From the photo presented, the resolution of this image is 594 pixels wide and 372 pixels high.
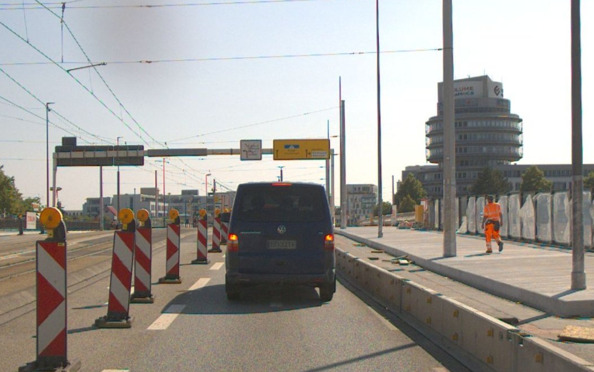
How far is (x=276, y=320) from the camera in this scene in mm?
12866

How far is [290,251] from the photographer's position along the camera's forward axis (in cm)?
1482

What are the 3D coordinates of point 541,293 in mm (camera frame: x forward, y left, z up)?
(15671, -4203, -1756)

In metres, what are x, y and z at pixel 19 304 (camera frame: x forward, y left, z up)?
(14.17, 4.31, -1.76)

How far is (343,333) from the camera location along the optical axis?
11.4m

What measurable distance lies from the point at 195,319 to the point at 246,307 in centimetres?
188

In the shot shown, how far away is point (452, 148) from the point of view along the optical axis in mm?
27110

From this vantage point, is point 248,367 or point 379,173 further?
point 379,173

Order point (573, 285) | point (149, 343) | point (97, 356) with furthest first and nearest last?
point (573, 285) > point (149, 343) > point (97, 356)

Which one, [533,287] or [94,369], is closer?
[94,369]

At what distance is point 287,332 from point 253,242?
347cm

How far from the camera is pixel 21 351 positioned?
32.3ft

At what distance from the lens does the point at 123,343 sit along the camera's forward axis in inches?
410

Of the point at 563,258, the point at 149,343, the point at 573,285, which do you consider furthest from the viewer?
the point at 563,258

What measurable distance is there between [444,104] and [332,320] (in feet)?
50.7

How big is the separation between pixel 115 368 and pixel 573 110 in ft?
33.0

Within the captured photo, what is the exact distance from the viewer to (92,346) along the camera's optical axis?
406 inches

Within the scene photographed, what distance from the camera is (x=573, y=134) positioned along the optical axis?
16.0 meters

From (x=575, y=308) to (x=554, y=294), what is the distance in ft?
2.96

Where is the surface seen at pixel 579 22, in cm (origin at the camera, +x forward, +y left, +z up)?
(1604, -494, 271)

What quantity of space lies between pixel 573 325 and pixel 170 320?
5649 millimetres

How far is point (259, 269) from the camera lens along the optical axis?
1475cm

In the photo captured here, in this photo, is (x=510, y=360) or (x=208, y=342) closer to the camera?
(x=510, y=360)
